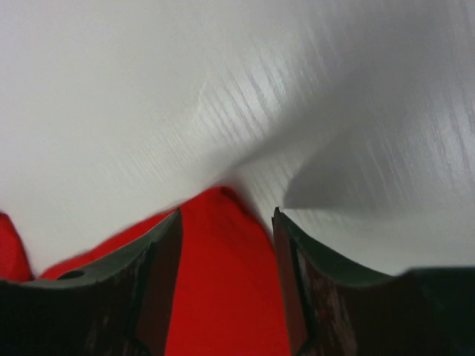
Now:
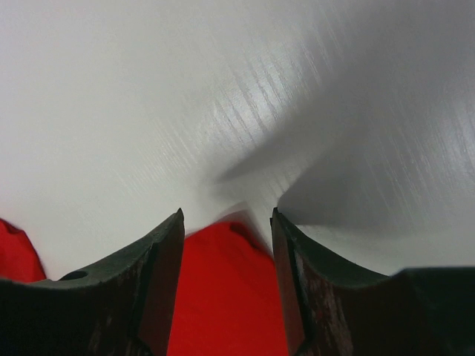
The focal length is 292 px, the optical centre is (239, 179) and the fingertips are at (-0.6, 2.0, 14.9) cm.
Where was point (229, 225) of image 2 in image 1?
[219, 190]
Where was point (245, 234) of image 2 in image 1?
[234, 198]
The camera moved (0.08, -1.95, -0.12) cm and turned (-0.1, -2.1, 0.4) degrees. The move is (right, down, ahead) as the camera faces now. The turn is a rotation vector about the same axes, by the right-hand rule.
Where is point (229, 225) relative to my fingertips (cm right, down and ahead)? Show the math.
In image 1: (219, 190)
Lens distortion: small
Corrected for the turn = (219, 190) rotated by (0.1, 2.1, -0.4) degrees = (230, 190)
Disparity in y = 190 - 225 = -35 px
Pixels from centre = 190 - 179 = 11 px
Depth = (focal length · move down - pixels from centre · move ahead) / disparity = (292 · (-1.95) - 11 · (-0.12)) / (-35) = (-569.4 - (-1.32)) / (-35) = -568.08 / (-35) = 16.2 cm
Right of the camera = (x - centre x) · depth / focal length = (229 - 239) · 16.2 / 292 = -0.6 cm
Down from the camera = (y - centre y) · depth / focal length = (225 - 179) · 16.2 / 292 = 2.6 cm
Offset = (right, down, depth) - fingertips = (-0.6, 2.6, 16.2) - (-0.6, 2.0, 14.9) = (0.0, 0.6, 1.3) cm
Would closing now pinch that exact spot? maybe
